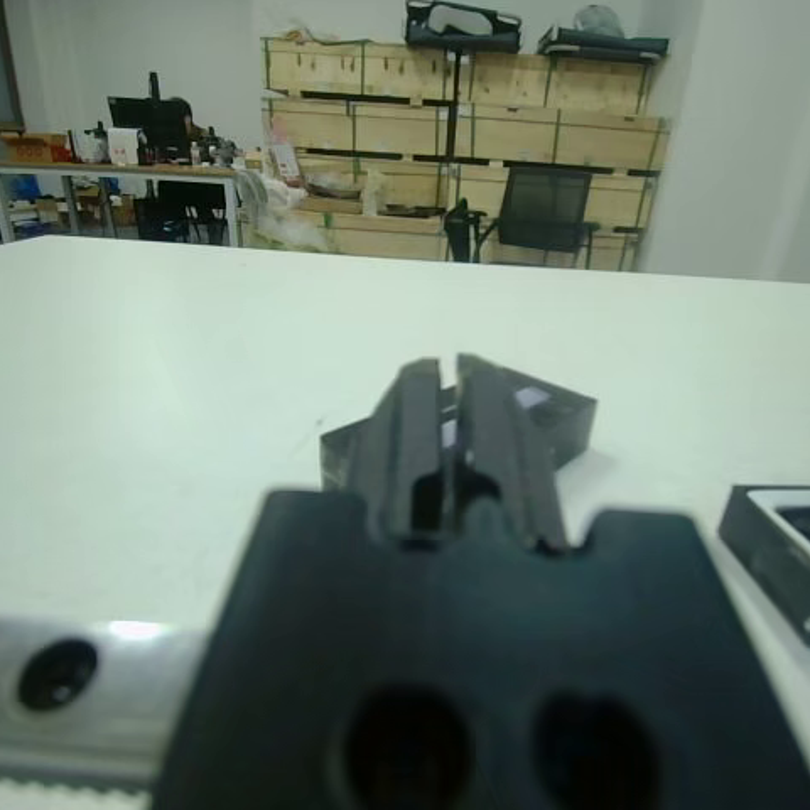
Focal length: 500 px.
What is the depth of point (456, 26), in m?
2.218
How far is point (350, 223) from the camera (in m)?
2.500
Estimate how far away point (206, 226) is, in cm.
287.3
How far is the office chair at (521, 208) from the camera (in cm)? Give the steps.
Real span ≈ 33.5 cm
Endpoints: (520, 245), (524, 168)
Span in the image = √((524 - 520)² + (245 - 168)²) = 77 px
Depth = focal length · real span / span in the image = 500 · 33.5 / 77 = 217.5 cm
